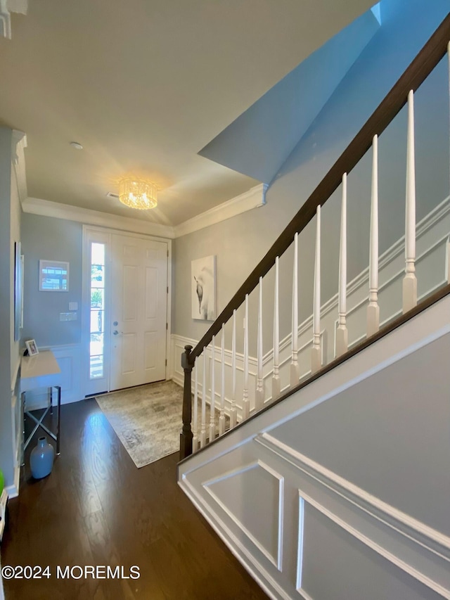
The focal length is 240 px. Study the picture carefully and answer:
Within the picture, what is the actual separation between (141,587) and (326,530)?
105cm

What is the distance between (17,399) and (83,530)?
1.28m

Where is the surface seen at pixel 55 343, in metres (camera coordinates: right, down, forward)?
(-2.20, 0.57, 3.17)

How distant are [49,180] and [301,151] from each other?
251 cm

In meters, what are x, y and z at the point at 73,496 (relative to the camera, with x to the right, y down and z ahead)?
(-1.11, 1.44, 1.80)

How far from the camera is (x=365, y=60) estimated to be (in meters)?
1.79

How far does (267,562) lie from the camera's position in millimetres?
1255

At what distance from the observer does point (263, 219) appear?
8.49ft

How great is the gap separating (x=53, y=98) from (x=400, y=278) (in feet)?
7.86

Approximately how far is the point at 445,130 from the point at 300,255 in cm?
116

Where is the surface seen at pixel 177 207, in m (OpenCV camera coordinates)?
(-0.63, -1.23, 3.26)

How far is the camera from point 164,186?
103 inches

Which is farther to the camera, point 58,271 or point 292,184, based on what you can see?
point 58,271

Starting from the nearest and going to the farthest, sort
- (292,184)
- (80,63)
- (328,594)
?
(328,594) → (80,63) → (292,184)

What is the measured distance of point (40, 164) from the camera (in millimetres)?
2205

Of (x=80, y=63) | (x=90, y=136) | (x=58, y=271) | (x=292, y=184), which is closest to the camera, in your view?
(x=80, y=63)

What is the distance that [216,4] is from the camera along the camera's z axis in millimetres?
1030

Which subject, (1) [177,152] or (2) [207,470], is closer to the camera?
(2) [207,470]

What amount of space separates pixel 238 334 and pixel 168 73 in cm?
228

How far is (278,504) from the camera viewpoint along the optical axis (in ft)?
3.81

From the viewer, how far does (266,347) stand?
241 cm

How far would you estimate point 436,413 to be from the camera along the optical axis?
0.68 meters

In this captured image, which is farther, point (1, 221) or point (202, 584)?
point (1, 221)
